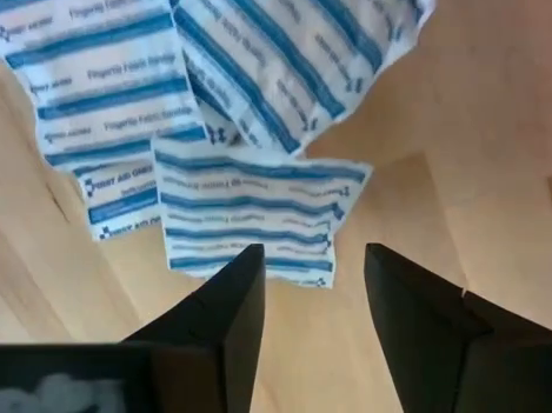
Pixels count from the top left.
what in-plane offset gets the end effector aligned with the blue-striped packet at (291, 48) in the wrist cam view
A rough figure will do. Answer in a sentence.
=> Jog 1 cm left and 6 cm up.
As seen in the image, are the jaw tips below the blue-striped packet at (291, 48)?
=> Yes.
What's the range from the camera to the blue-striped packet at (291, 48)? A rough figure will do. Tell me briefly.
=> Around 10 cm.
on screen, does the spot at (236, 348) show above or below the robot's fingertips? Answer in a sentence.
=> In the 2D image, the spot at (236, 348) is below the robot's fingertips.
